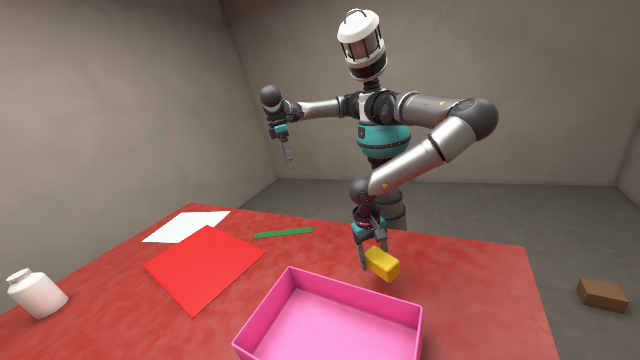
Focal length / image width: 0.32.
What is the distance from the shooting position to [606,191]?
5.848 feet

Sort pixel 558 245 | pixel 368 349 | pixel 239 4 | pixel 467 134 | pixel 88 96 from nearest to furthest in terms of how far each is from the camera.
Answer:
pixel 467 134 < pixel 368 349 < pixel 558 245 < pixel 88 96 < pixel 239 4

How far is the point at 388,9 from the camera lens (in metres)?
1.97

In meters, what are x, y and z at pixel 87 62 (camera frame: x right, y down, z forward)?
(-1.796, -0.908, 1.746)

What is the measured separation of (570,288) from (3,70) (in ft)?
11.73

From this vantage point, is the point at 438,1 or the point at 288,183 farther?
the point at 288,183

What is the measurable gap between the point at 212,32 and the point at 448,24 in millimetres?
2463

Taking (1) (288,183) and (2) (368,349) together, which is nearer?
(2) (368,349)

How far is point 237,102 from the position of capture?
2942 mm

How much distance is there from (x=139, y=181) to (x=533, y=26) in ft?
11.12

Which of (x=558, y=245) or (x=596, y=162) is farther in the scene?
(x=596, y=162)

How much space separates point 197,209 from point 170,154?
123.1 centimetres

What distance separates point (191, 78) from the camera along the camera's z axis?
242.9 centimetres

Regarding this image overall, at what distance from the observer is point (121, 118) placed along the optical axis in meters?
1.93

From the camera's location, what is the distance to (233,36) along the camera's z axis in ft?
9.26

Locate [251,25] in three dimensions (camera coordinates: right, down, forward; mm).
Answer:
(-800, -1805, 2641)

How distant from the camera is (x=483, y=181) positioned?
88.57 inches

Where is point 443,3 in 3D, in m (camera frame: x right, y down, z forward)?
(0.978, -1.398, 1.790)

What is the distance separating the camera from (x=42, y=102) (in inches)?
61.48

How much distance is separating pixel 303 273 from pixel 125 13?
268.4cm

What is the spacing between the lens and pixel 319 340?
52.7cm

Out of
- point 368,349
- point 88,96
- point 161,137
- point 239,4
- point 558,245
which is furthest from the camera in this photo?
point 239,4

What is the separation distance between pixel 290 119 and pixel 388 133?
1.328ft
